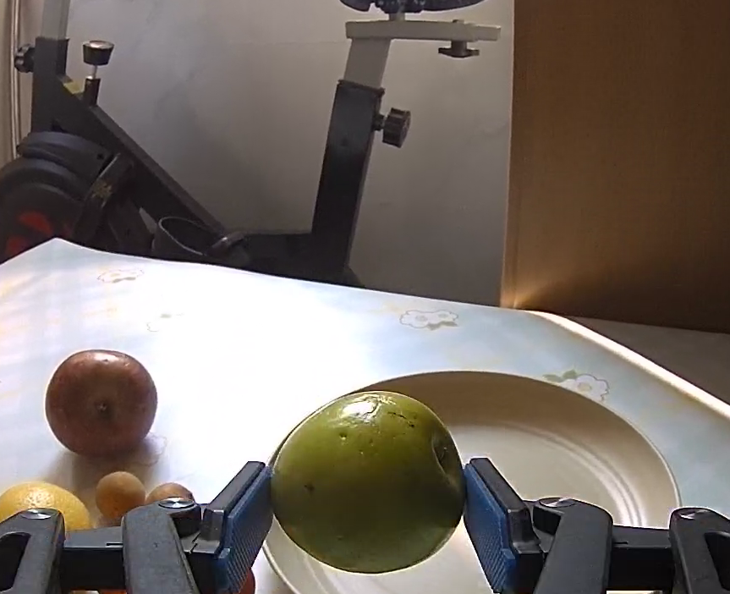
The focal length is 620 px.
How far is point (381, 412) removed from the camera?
126 mm

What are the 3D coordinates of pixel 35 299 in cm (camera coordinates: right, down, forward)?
(-31.0, -0.1, 54.0)

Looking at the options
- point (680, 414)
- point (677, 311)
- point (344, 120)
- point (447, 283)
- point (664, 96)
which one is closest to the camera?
point (680, 414)

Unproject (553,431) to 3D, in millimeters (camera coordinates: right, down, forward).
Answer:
(102, 72, 328)

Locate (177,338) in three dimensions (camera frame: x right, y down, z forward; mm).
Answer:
(-142, 30, 464)

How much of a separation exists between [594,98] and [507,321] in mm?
185

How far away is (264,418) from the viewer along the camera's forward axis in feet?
1.211

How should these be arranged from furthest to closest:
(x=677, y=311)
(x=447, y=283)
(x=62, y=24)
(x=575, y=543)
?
(x=447, y=283), (x=62, y=24), (x=677, y=311), (x=575, y=543)

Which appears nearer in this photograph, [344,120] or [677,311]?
[677,311]

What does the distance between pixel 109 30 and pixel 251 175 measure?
47.1cm

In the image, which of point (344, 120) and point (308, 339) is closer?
point (308, 339)

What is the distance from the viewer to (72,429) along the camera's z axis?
12.21 inches

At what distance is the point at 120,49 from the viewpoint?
1.216 metres

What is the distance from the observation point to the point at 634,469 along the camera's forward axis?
28.4cm

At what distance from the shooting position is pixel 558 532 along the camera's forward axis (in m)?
0.087

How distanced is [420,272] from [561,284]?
2.188ft

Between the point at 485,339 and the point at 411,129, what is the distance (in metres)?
0.717

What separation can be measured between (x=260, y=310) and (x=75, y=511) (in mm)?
284

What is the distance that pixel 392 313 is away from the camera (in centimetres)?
49.2

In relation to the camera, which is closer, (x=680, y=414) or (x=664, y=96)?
(x=680, y=414)

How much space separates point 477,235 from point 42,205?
791 mm

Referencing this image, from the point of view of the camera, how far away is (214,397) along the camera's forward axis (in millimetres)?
391

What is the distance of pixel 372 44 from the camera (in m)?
0.787
